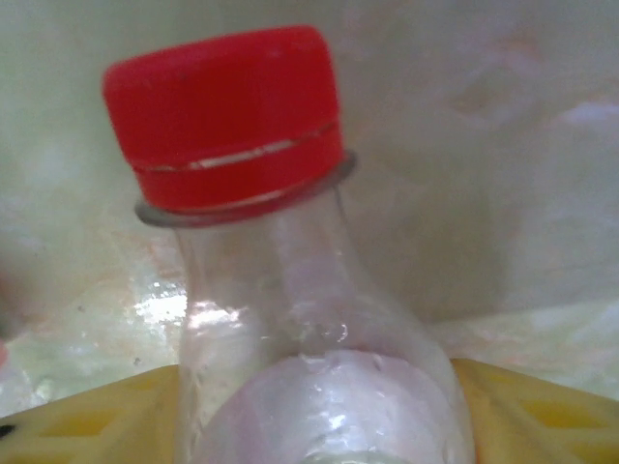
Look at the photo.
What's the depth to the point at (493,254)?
About 9.3 centimeters.
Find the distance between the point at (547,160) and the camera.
About 8.2 centimeters.
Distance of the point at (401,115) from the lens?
About 8.0 centimeters.
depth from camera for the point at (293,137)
About 7.4 centimeters.
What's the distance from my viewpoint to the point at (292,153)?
About 7.5 centimeters.
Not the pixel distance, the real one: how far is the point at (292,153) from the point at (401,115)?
About 2.5 centimeters.
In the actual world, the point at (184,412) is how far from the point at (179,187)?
About 5.2 centimeters.
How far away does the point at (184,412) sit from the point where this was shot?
About 8.6 centimeters.
